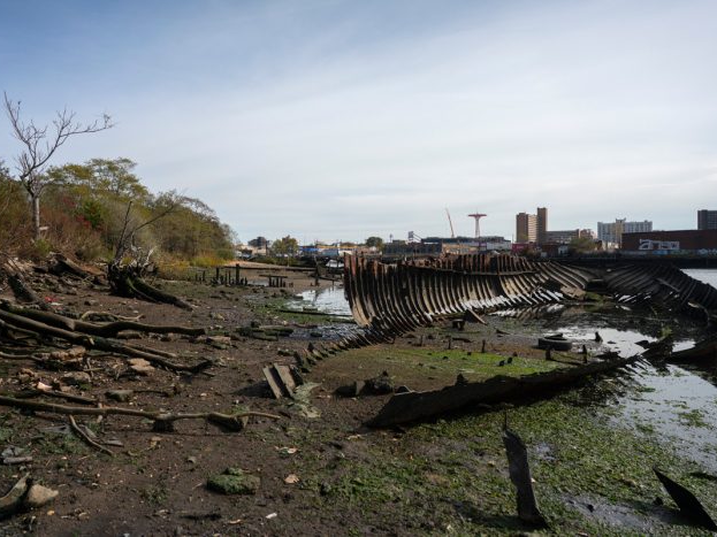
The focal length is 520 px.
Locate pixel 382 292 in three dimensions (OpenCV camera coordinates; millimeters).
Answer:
(772, 770, 16562)

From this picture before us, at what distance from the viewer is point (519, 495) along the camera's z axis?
458cm

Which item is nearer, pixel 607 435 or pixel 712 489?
pixel 712 489

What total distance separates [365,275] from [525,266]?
54.2ft

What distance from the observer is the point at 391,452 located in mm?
5897

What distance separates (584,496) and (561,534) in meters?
0.93

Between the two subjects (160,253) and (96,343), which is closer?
(96,343)

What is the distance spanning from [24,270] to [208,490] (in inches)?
579

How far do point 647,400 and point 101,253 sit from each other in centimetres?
2585

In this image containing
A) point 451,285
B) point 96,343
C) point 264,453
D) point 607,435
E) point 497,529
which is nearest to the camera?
point 497,529

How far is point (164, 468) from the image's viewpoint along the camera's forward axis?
5014 mm

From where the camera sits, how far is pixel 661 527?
15.3 feet

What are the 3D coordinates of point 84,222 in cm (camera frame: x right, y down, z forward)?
(-1615, -271, 3136)

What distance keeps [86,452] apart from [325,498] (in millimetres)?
2388

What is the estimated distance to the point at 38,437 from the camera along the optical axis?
5309mm

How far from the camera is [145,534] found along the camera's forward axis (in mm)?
3946

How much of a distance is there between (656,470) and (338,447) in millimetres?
3347

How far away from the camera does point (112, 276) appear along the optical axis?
17581mm

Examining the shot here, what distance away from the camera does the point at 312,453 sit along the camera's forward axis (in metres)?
5.68

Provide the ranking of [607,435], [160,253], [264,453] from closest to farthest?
[264,453], [607,435], [160,253]

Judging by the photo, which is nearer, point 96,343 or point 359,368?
point 96,343

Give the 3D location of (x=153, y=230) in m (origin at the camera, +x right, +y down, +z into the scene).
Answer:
(-16.75, -3.10, 43.34)

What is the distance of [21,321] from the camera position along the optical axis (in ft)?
27.1
